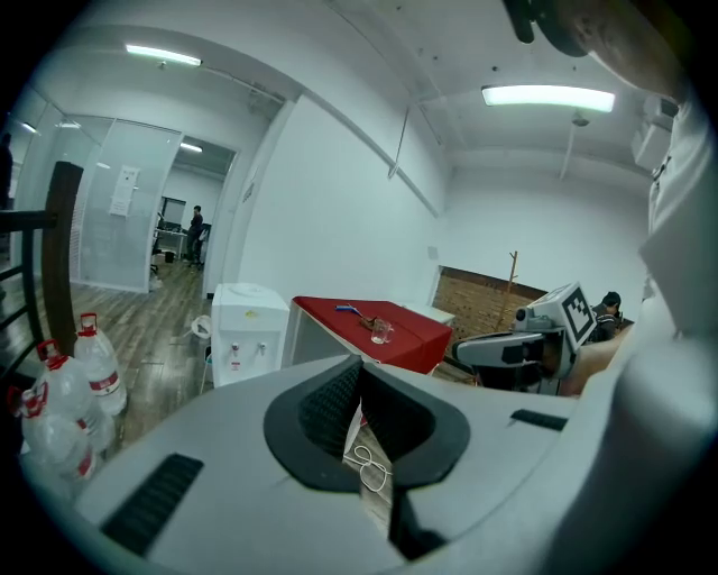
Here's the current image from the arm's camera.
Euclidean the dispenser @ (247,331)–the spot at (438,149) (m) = 3.03
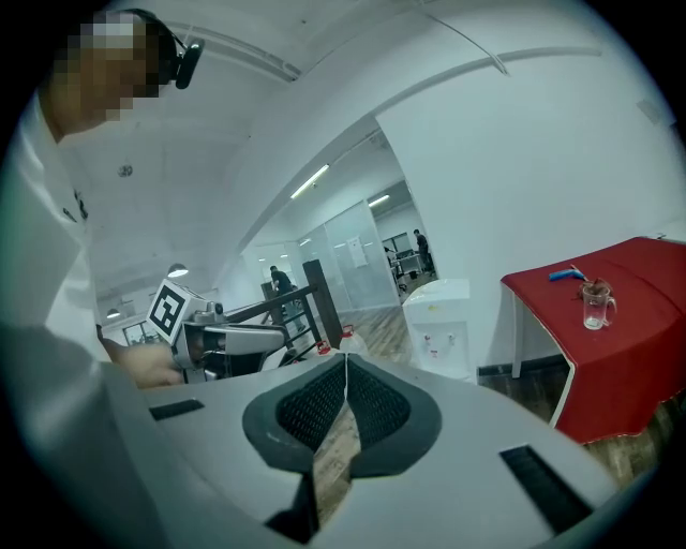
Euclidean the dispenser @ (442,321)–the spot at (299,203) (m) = 4.35
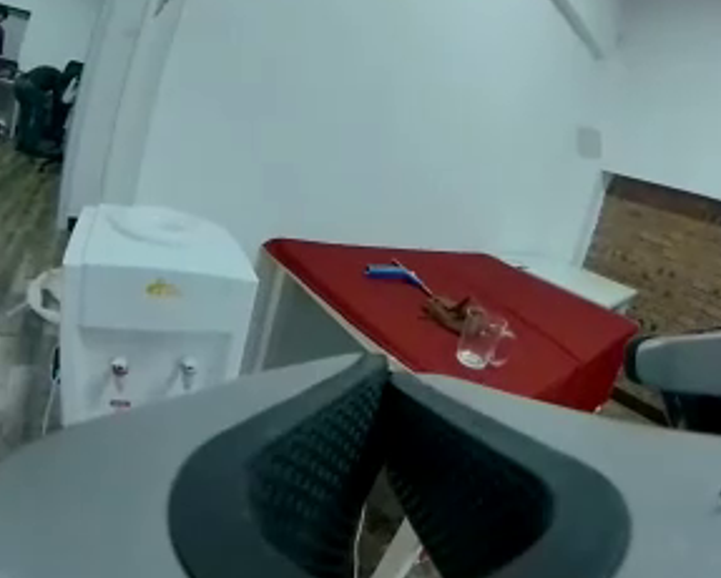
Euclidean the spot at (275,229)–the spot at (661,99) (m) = 2.50
